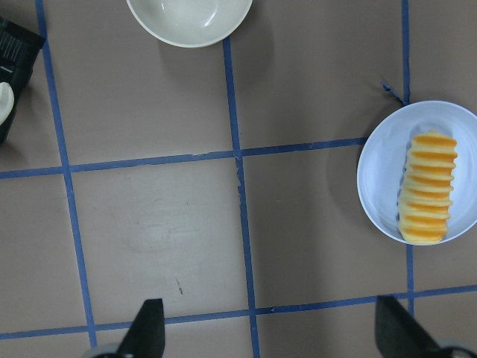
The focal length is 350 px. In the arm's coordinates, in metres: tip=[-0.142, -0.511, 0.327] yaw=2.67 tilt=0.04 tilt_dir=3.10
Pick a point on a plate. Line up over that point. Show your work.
Plate: pixel (384, 149)
Spot straight below the gripper: (242, 198)
Gap right in the image ≈ 0.203 m
Gap up in the image ≈ 0.066 m
Image right, in the arm's axes = (cos(yaw), sin(yaw)) = (cos(2.67), sin(2.67)) = (-0.891, 0.454)
Image up, in the arm's axes = (-sin(yaw), cos(yaw)) = (-0.454, -0.891)
Move = gap right × image right + gap up × image up = 0.203 × (-0.891, 0.454) + 0.066 × (-0.454, -0.891) = (-0.211, 0.033) m
Target = tip + move = (-0.142, -0.511) + (-0.211, 0.033) = (-0.353, -0.478) m
Distance to move = √((-0.211)² + 0.033²) = 0.214 m
Lined up already (within 0.02 m)? 0.214 ≥ 0.02, so no
